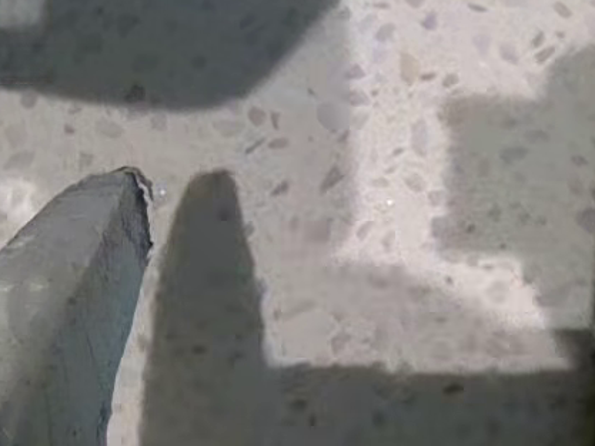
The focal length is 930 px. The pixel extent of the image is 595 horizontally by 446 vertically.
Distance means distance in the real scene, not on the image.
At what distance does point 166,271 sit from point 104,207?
0.127ft

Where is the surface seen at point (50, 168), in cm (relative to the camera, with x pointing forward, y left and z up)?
(15.9, 4.0, 0.9)

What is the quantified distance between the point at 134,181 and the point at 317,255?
1.52 inches

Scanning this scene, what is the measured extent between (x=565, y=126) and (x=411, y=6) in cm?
3.4

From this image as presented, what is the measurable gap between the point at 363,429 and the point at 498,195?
44 mm

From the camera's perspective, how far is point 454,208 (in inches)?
5.99

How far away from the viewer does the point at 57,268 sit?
0.105 meters

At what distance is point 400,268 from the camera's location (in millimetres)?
151

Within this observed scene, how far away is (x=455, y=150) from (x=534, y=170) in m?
0.014

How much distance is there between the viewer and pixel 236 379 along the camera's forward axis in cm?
14.9

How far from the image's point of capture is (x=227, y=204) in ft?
0.510

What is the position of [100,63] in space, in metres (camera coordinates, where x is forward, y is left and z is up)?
(0.163, 0.032, 0.027)

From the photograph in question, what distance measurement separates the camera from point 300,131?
15.7 cm

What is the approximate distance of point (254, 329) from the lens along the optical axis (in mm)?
150

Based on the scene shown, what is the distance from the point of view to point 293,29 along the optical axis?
0.530 ft

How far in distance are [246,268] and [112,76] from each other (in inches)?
1.59

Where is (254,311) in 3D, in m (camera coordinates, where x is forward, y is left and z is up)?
(0.151, 0.006, -0.014)

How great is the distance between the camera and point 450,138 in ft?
0.507
